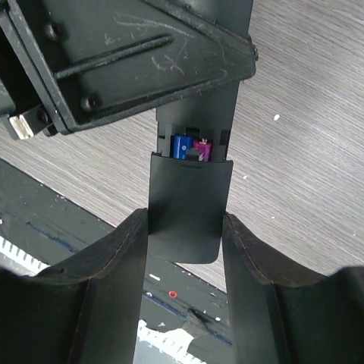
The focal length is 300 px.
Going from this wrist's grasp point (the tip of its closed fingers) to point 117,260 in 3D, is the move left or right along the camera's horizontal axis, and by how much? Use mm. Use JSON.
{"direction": "left", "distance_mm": 20}

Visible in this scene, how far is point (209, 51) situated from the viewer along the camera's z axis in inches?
4.64

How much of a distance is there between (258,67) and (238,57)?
0.470ft

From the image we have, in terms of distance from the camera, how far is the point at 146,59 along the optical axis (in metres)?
0.121

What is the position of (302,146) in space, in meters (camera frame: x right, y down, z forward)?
(0.106, -0.032, 0.259)

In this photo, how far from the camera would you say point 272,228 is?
0.292m

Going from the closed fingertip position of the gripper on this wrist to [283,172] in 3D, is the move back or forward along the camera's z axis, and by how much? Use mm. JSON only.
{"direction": "forward", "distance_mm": 122}

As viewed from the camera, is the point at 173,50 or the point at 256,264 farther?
the point at 173,50

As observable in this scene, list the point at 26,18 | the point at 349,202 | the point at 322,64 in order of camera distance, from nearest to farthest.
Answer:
the point at 26,18 → the point at 322,64 → the point at 349,202

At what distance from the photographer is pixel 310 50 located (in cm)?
23.3

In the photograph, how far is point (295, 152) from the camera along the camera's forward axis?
262mm

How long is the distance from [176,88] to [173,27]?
0.023 meters

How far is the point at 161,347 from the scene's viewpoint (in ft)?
1.243

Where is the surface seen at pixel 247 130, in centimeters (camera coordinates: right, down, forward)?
(5.9, -4.6, 26.7)

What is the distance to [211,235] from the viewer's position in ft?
0.491

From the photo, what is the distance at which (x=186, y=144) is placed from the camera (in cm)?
13.8

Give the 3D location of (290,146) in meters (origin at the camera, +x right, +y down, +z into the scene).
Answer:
(0.097, -0.032, 0.262)

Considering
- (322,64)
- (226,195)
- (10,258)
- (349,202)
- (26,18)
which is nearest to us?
(26,18)

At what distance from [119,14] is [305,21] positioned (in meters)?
0.177

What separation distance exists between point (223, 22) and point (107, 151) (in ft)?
0.707

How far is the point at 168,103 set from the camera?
136 millimetres

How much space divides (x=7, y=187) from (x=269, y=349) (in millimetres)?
370

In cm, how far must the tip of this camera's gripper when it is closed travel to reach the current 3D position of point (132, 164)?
17.0

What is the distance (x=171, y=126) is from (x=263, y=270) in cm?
8.3

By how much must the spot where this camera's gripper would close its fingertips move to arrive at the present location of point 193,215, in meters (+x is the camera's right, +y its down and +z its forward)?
(0.004, -0.001, -0.004)

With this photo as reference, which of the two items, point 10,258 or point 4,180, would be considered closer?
point 4,180

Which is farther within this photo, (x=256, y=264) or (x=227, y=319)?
(x=227, y=319)
